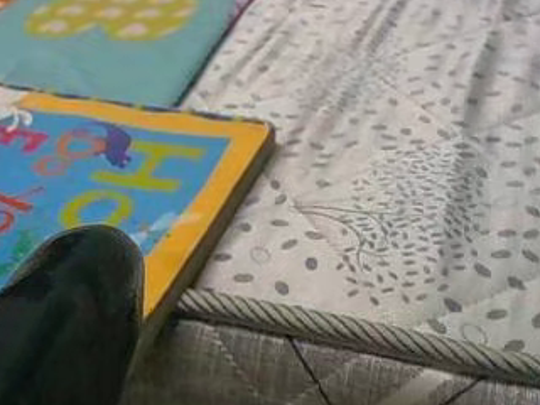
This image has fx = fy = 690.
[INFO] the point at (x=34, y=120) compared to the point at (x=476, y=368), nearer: The point at (x=476, y=368).
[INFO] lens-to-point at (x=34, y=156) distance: 14.3 inches.
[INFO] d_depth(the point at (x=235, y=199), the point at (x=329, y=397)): 2.7 inches.
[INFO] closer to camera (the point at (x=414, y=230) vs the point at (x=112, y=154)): The point at (x=414, y=230).
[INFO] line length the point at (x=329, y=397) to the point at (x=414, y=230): 3.5 inches.
